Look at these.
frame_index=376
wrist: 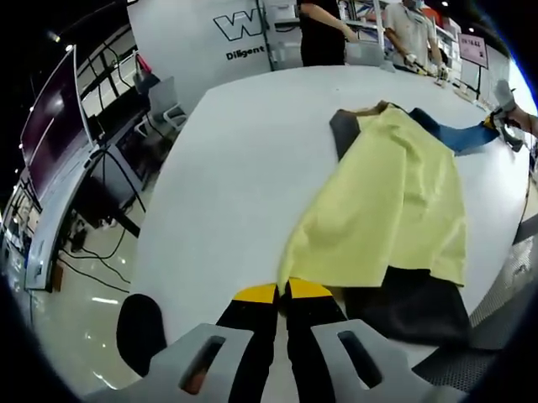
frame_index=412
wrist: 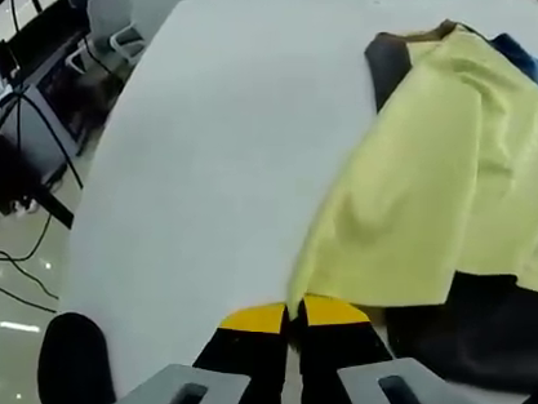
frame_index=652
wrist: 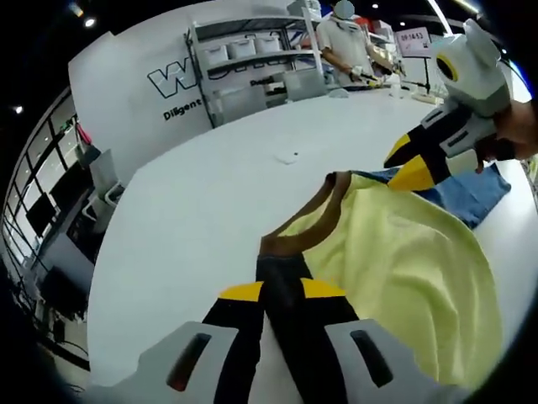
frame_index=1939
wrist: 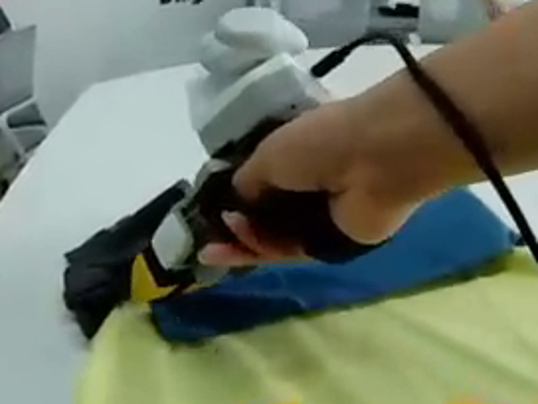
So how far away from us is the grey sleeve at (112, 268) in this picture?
Somewhere near 11.9in.
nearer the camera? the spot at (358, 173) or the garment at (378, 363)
It's the spot at (358, 173).
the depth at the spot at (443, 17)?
It's 82.5in away.
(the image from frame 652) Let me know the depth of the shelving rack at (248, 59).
About 59.2in.
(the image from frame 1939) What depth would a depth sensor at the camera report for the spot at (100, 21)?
Approximately 92.1in.
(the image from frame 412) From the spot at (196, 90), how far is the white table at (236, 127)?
Estimated: 4.3in.
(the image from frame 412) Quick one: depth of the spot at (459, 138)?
Approximately 6.6in.
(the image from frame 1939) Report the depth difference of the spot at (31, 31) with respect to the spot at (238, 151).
The spot at (31, 31) is 57.1in farther back.
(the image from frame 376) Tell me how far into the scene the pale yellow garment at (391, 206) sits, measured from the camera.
I'd estimate 6.1in.
